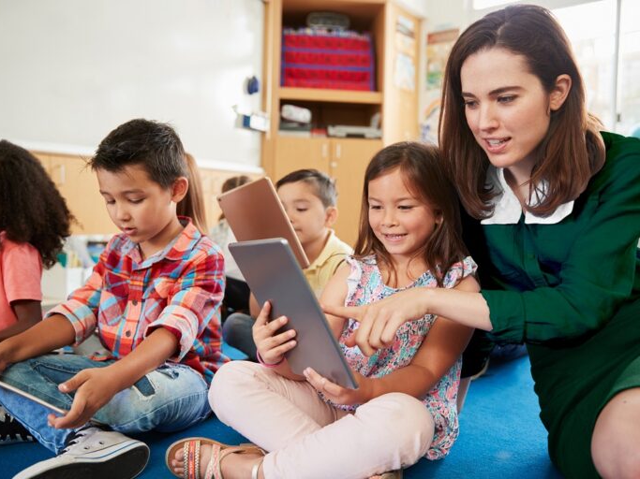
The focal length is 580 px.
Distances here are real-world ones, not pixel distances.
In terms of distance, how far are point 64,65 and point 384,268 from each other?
5.46 ft

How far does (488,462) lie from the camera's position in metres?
1.01

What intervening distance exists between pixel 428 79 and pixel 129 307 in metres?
3.06

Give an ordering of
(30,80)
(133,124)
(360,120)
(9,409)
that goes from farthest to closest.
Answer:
(360,120) → (30,80) → (133,124) → (9,409)

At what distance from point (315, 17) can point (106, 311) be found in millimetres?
2673

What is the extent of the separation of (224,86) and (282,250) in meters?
2.43

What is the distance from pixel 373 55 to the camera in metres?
3.49

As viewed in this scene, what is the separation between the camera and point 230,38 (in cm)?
296

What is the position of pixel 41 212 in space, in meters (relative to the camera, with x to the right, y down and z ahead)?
(-0.62, -0.06, 1.30)

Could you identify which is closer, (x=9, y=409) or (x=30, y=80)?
(x=9, y=409)

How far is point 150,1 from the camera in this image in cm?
249

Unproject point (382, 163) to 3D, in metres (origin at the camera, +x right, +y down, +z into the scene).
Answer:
(0.11, -0.14, 1.03)

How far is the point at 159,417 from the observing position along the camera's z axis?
3.34 feet

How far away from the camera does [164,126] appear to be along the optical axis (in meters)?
1.19

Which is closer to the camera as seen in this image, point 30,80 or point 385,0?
point 30,80

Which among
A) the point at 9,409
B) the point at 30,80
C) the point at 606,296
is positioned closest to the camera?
the point at 606,296

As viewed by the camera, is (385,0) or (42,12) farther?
(385,0)

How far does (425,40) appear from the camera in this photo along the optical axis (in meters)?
3.77

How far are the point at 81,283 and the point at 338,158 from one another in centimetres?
189

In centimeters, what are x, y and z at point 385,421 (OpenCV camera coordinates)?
(9, 25, 79)

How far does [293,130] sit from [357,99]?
16.5 inches

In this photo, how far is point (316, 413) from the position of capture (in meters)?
0.97

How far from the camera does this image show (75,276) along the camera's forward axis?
181 cm
